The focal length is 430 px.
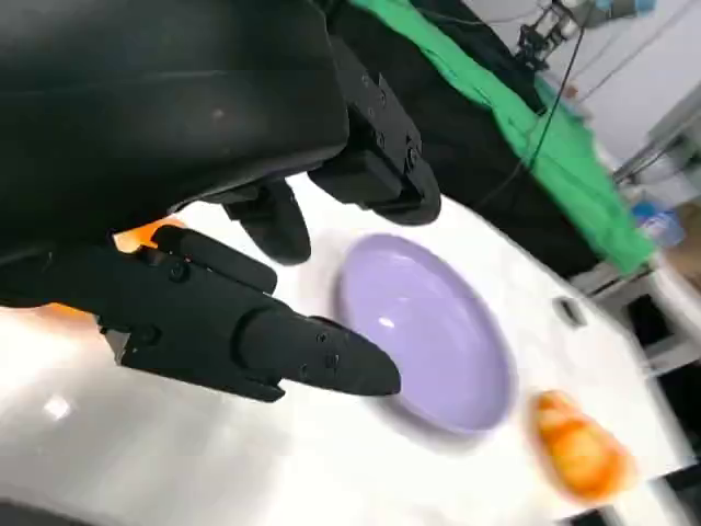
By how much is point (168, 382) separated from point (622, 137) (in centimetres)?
230.9

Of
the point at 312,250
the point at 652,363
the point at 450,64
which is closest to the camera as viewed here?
the point at 312,250

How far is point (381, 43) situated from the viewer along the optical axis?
0.730 m

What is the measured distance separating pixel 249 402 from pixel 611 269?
0.889 metres

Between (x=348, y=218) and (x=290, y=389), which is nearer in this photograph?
(x=290, y=389)

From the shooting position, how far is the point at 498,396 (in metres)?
0.402

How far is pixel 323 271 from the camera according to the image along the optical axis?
1.283 ft

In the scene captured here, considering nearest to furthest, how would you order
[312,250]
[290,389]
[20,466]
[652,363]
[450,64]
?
[20,466]
[290,389]
[312,250]
[450,64]
[652,363]

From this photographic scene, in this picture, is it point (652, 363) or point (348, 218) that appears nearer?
point (348, 218)

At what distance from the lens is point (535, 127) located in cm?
91.5

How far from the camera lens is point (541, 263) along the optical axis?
93.9 cm

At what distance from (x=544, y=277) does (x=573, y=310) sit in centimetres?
7.1

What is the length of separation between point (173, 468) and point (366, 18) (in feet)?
2.352

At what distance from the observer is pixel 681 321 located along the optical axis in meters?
1.006

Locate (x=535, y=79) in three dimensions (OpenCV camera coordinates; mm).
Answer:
(504, -525, 1207)

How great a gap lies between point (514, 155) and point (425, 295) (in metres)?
0.486

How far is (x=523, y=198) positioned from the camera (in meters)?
0.862

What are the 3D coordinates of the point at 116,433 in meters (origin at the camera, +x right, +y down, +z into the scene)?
(-0.121, 0.085, 0.215)

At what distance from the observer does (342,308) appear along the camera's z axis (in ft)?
1.152

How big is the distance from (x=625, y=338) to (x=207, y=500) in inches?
33.06

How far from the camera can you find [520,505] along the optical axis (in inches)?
14.13

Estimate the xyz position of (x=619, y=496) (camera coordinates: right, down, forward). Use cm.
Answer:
(28.2, 25.0, 45.7)

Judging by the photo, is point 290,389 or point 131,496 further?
point 290,389
